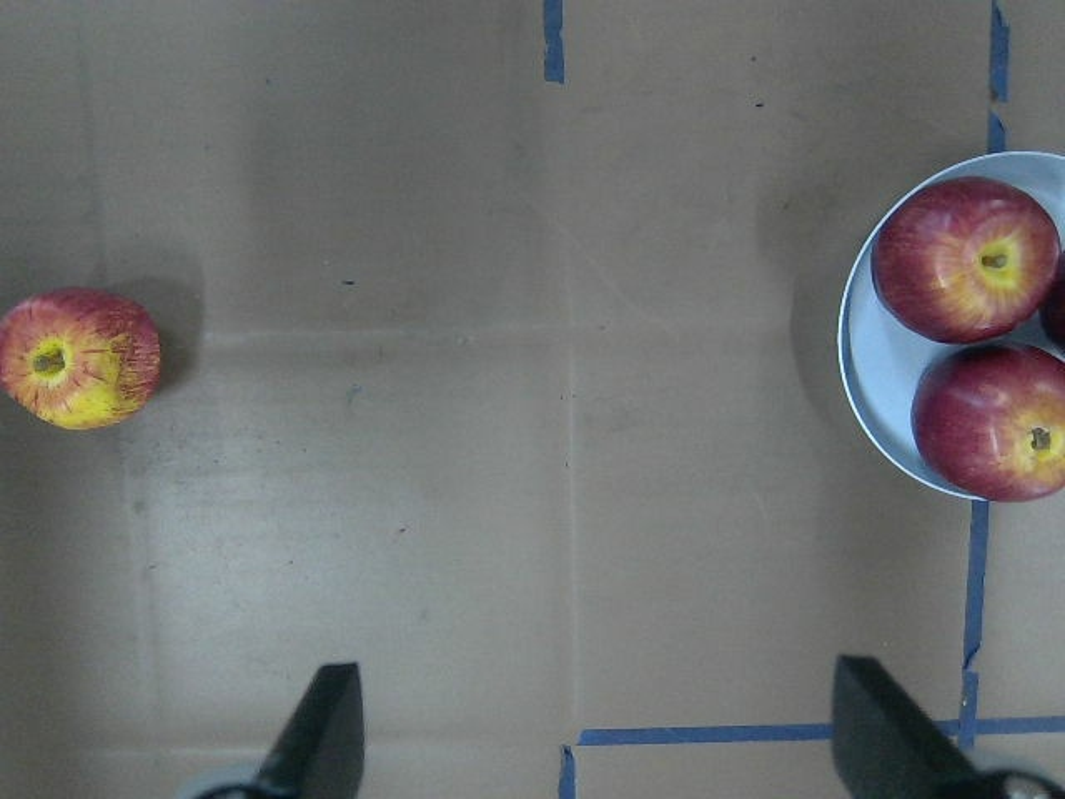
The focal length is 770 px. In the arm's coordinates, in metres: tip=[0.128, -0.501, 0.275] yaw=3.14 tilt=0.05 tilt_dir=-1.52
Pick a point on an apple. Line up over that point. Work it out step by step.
Apple: at (79, 348)
Going straight down, the gripper lands at: (560, 473)
Error right in the image ≈ -0.226 m
Error up in the image ≈ 0.075 m
Image right, in the arm's axes = (cos(yaw), sin(yaw)) = (cos(3.14), sin(3.14)) = (-1.000, 0.002)
Image up, in the arm's axes = (-sin(yaw), cos(yaw)) = (-0.002, -1.000)
Move = error right · image right + error up · image up = -0.226 · (-1.000, 0.002) + 0.075 · (-0.002, -1.000) = (0.226, -0.075) m
New position = tip + move = (0.128, -0.501) + (0.226, -0.075) = (0.354, -0.576) m
Length of the move = √(0.226² + (-0.075)²) = 0.238 m
Lined up before moving (within 0.02 m)? 0.238 ≥ 0.02, so no
